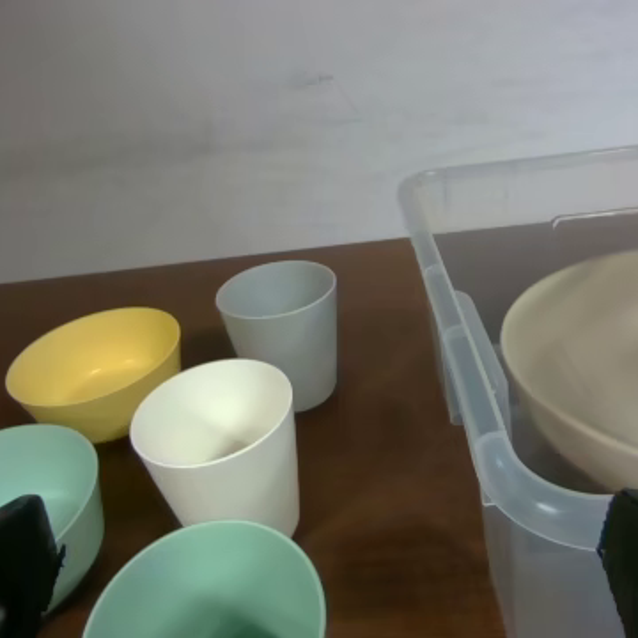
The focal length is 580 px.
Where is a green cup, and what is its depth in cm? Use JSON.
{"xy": [220, 582], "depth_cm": 21.5}
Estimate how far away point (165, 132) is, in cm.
57.1
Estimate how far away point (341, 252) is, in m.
0.603
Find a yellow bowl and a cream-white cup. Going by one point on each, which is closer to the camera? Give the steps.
Yellow bowl: at (82, 374), depth ≈ 44.5 cm
Cream-white cup: at (213, 422), depth ≈ 31.0 cm
Comparison: 31.0 < 44.5
Answer: cream-white cup
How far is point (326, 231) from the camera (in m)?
0.619
